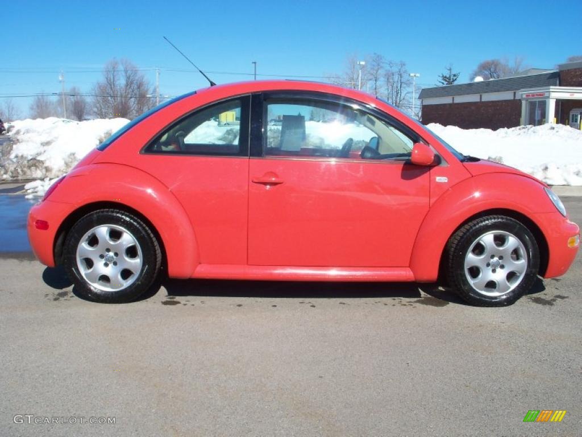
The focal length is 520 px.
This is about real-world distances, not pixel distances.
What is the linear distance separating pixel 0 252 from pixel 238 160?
3469 millimetres

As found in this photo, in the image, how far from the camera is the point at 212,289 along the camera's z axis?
451 cm

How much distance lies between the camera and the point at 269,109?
401 cm

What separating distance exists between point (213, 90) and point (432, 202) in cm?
192

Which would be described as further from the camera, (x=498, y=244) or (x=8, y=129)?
(x=8, y=129)

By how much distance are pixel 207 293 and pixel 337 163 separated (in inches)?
62.9

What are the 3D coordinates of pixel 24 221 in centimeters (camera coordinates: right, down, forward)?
(-374, 4, 725)

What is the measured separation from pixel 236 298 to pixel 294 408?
5.57 ft

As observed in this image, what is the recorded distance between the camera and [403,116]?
4074 millimetres

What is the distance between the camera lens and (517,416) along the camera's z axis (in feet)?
8.71

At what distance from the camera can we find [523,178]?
4.07 meters

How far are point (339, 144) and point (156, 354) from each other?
2.04 m

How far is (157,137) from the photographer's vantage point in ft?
13.1

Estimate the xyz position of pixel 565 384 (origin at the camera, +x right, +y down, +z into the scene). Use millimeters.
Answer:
(1566, 949, 2945)

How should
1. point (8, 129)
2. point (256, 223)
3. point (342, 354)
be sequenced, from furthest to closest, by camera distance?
1. point (8, 129)
2. point (256, 223)
3. point (342, 354)

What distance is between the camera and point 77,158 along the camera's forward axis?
11828mm

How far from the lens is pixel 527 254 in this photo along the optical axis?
3.97 m

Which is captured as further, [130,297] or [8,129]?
[8,129]

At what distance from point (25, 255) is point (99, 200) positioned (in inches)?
90.7

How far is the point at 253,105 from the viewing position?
4.00 metres

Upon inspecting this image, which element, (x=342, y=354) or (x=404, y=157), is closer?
(x=342, y=354)

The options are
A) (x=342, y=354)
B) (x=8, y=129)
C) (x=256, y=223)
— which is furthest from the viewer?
(x=8, y=129)

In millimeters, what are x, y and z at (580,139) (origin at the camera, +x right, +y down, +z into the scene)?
(13190, -3585, 23500)
